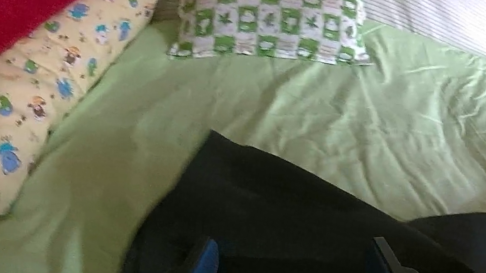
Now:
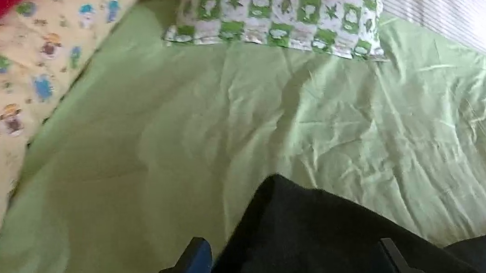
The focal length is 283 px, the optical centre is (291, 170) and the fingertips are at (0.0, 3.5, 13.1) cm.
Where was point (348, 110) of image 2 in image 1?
[322, 106]
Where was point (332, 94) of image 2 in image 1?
[309, 93]
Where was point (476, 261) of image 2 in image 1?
[448, 242]
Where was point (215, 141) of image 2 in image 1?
[197, 129]
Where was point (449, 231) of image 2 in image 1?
[416, 210]
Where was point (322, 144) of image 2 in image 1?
[290, 132]
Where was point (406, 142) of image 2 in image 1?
[377, 131]
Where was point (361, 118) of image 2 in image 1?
[333, 111]
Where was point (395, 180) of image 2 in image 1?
[359, 163]
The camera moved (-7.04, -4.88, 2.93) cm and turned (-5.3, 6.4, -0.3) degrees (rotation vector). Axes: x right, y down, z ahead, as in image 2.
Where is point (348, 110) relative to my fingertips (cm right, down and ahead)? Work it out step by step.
In image 1: (322, 106)
Lens distortion: small
Corrected for the turn = (322, 106) rotated by (5.3, -6.4, 0.3) degrees = (291, 78)
Parallax in x = 291 - 348 = -57 px
Pixels from centre = 291 - 291 = 0 px
Depth = (focal length * move right - pixels from centre * move ahead) / parallax = (283 * (-7.04) - 0 * 2.93) / (-57) = (-1992.32 - 0) / (-57) = -1992.32 / (-57) = 35.0 cm
Right of the camera: about 7.2 cm
Down from the camera: about -7.6 cm
Offset = (right, down, depth) - fingertips = (7.2, -7.6, 35.0) - (0.0, 3.5, 13.1) = (7.2, -11.1, 21.9) cm
Between the fingers? no
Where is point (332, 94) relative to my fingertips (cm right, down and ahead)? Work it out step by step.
In image 1: (309, 93)
Lens distortion: small
Corrected for the turn = (309, 93) rotated by (5.3, -6.4, 0.3) degrees = (278, 64)
Parallax in x = 278 - 332 = -54 px
Pixels from centre = 278 - 291 = -13 px
Depth = (focal length * move right - pixels from centre * move ahead) / parallax = (283 * (-7.04) - (-13) * 2.93) / (-54) = (-1992.32 - (-38.09)) / (-54) = -1954.23 / (-54) = 36.2 cm
Right of the camera: about 5.4 cm
Down from the camera: about -10.0 cm
Offset = (right, down, depth) - fingertips = (5.4, -10.0, 36.2) - (0.0, 3.5, 13.1) = (5.4, -13.5, 23.1) cm
Between the fingers? no
